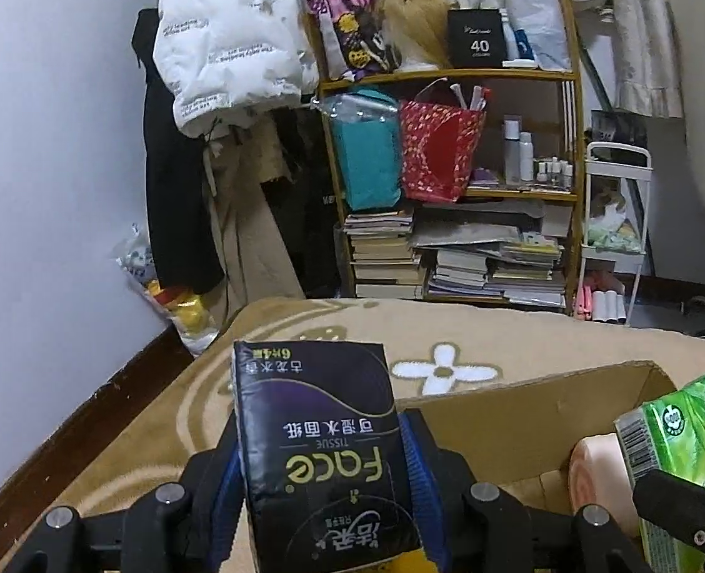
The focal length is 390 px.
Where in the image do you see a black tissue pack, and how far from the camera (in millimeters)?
(320, 450), 89 millimeters

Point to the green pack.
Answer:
(682, 463)

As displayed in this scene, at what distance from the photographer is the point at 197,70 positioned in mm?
650

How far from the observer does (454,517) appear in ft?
0.229

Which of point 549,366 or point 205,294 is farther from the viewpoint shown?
point 205,294

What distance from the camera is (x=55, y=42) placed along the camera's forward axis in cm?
68.9

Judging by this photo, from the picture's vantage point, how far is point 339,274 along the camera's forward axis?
4.028ft

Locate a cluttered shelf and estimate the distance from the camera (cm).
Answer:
(457, 175), 91.1 cm

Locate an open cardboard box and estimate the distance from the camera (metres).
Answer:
(539, 406), 0.212 metres

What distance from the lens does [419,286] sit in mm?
1139

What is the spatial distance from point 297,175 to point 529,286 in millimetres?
775

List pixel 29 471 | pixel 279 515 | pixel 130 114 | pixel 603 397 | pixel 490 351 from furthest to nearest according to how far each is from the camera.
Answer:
1. pixel 130 114
2. pixel 29 471
3. pixel 490 351
4. pixel 603 397
5. pixel 279 515

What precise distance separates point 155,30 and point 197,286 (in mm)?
729

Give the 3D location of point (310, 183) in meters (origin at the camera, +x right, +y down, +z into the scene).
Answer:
(-0.128, -0.323, 1.175)

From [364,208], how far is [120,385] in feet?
3.047

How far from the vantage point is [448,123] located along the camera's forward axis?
837 millimetres

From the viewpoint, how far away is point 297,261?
3.807ft

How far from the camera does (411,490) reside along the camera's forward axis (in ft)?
0.307

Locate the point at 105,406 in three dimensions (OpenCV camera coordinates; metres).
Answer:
(-0.764, 0.362, 0.977)

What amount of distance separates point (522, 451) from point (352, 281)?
0.975 meters

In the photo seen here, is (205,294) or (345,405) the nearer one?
(345,405)
